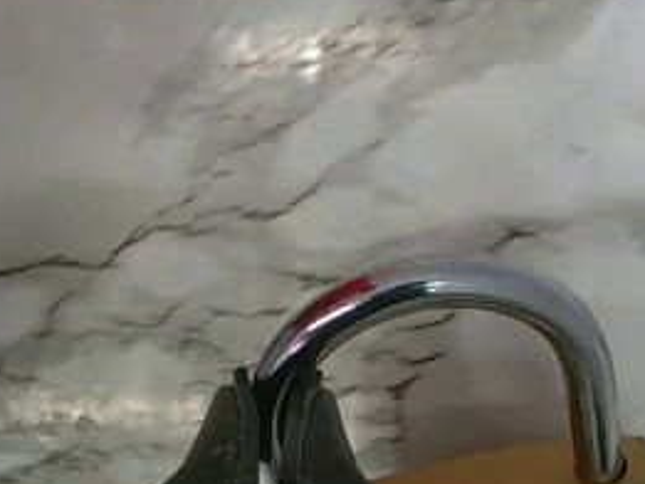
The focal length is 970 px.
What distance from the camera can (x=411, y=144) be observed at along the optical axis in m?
0.185

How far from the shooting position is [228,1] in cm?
18.9

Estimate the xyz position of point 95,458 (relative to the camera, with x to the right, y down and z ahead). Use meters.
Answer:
(-0.051, 0.049, 0.216)

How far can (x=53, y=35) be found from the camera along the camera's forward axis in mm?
199

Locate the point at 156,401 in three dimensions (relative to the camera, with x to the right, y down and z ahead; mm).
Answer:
(-36, 35, 209)

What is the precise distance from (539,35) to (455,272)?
59mm

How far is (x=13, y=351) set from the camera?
0.216 metres

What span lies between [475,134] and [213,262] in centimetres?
5.9

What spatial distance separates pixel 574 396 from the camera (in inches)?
6.17

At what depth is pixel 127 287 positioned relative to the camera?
0.206m

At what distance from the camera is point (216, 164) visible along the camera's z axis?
0.642 feet

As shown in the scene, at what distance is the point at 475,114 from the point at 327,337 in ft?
0.209

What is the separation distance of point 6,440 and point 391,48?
0.408 ft

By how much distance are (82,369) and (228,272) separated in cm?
4.2

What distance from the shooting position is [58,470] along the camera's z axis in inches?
8.61

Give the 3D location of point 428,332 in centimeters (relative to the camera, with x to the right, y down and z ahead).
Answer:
(2.1, 1.8, 19.1)

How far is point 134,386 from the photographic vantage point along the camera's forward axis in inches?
8.27

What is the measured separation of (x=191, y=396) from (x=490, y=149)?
8.2 cm
